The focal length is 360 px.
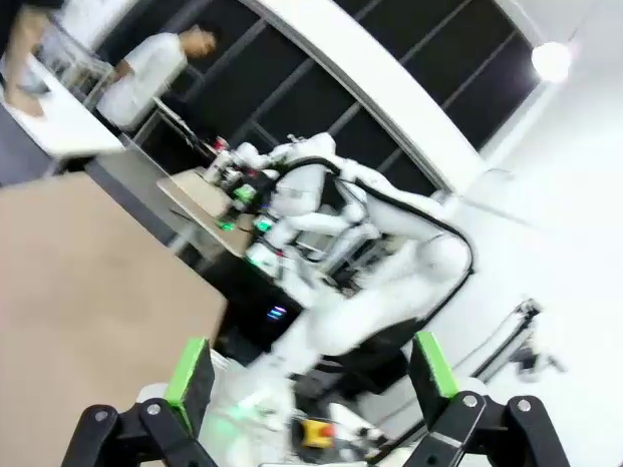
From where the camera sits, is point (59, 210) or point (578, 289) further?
point (578, 289)

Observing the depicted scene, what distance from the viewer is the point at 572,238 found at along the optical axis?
8.711 ft

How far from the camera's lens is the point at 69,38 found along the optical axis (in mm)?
2992

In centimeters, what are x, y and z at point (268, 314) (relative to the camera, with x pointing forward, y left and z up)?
(307.7, 37.5, -69.8)

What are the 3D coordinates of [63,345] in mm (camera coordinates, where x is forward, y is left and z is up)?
(449, 383, -170)

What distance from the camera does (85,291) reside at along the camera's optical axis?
23.15 inches

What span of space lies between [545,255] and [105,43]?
6.310 metres

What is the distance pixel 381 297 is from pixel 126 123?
2292mm

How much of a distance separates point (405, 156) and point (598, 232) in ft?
9.323

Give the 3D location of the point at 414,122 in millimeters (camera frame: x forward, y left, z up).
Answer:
(4498, -1354, 1462)

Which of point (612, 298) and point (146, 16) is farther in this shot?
point (146, 16)

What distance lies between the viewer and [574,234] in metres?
2.653

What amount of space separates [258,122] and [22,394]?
4.631 meters

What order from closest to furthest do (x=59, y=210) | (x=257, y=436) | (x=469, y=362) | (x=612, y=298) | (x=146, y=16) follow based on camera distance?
(x=59, y=210), (x=257, y=436), (x=612, y=298), (x=469, y=362), (x=146, y=16)

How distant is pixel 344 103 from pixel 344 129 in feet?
1.166

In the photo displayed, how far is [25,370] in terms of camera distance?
13.90 inches

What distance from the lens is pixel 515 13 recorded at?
13.585ft

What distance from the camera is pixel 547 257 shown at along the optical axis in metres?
2.785

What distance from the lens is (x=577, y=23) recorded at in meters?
3.359

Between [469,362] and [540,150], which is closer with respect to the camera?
[469,362]

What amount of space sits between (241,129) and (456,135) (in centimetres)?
292.2

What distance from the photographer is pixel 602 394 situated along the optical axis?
1.571 m

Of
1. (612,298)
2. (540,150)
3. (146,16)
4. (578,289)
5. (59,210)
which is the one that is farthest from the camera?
(146,16)
